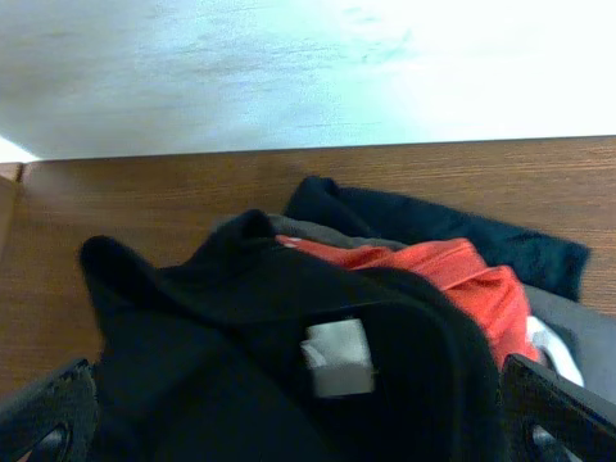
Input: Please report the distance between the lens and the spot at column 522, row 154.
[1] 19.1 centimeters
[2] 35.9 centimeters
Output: [2] 35.9 centimeters
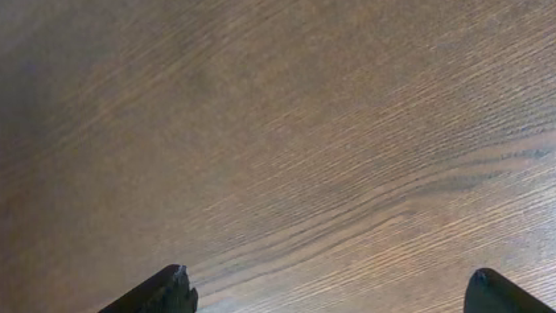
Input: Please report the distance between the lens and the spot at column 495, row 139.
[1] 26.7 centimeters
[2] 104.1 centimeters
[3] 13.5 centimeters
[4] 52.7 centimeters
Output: [1] 26.7 centimeters
